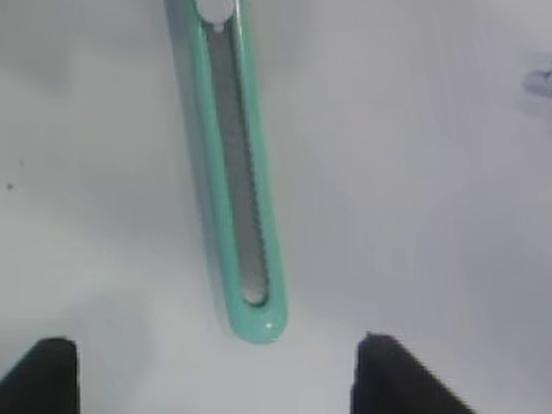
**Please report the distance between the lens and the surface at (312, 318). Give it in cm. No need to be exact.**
21

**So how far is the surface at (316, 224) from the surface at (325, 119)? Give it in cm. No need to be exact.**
3

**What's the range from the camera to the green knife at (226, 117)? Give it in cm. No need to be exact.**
20

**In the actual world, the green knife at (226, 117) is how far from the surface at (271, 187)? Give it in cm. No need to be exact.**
2

